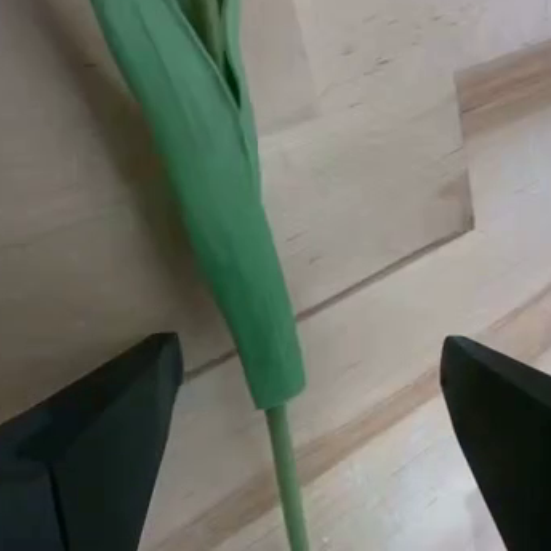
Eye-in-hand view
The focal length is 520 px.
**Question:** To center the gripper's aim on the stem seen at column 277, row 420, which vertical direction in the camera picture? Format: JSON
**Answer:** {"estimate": "down"}

